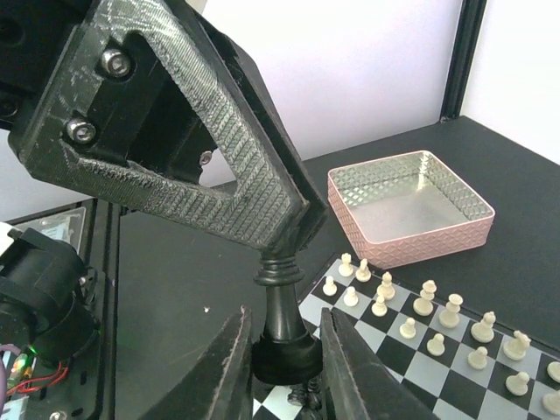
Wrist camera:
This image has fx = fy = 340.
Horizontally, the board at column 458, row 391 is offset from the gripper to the right.
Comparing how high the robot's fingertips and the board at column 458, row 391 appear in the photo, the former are higher.
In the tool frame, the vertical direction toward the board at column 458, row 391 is down.
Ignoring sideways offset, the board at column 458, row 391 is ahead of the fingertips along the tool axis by 0.13 m.
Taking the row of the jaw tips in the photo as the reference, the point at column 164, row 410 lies below it.
